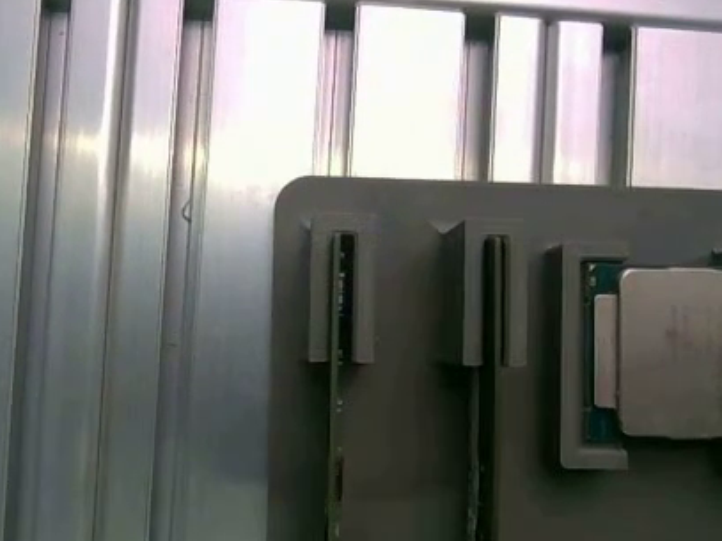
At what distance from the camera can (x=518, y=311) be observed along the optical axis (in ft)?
0.548

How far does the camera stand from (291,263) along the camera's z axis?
186 mm

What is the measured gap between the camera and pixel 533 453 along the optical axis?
7.33 inches

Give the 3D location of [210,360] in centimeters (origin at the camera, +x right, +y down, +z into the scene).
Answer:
(-4.1, 2.5, 18.5)

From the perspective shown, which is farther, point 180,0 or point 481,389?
point 180,0

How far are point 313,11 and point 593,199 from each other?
0.094 m

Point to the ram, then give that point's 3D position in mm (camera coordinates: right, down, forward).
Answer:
(339, 428), at (-6, 40, 173)

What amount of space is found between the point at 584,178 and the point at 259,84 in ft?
0.311

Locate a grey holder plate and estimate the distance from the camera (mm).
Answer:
[414, 479], 182 mm

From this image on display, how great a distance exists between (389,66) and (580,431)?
111mm

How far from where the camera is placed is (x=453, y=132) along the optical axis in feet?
0.664

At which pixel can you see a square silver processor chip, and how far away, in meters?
(687, 353), 0.181 meters

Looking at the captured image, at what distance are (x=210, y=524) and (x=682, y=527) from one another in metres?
0.127

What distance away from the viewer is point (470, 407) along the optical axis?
18.3 centimetres

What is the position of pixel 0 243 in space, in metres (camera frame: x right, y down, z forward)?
(-0.099, -0.008, 0.184)

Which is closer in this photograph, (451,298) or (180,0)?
(451,298)

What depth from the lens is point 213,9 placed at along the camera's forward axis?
0.654 ft

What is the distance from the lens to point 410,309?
0.187m

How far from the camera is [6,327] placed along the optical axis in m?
0.181

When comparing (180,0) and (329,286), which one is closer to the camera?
(329,286)
